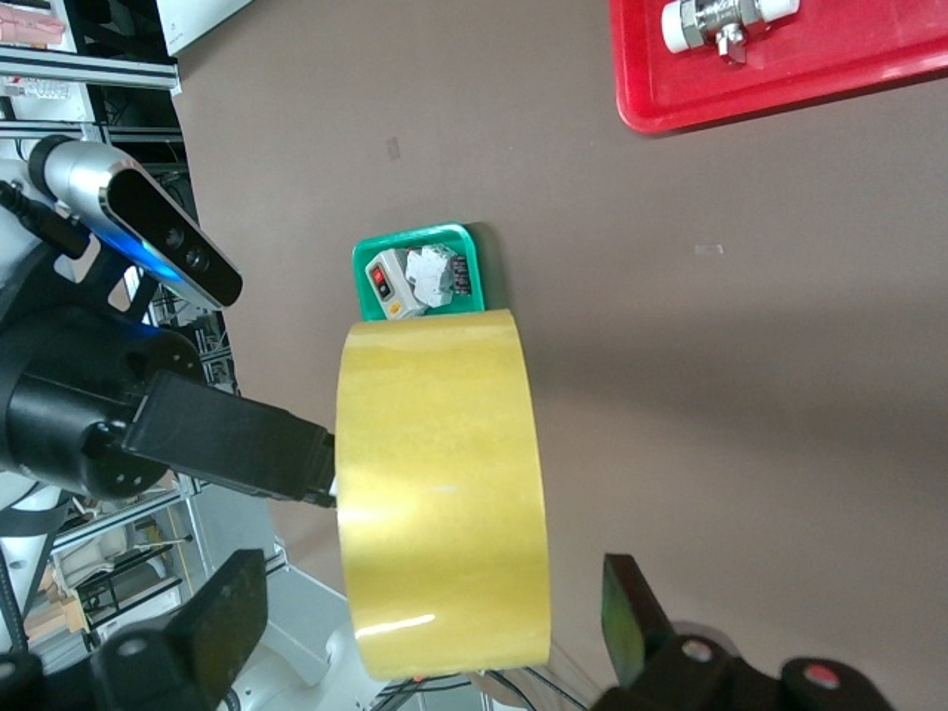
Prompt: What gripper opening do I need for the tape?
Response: 0.047 m

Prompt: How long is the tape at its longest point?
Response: 0.095 m

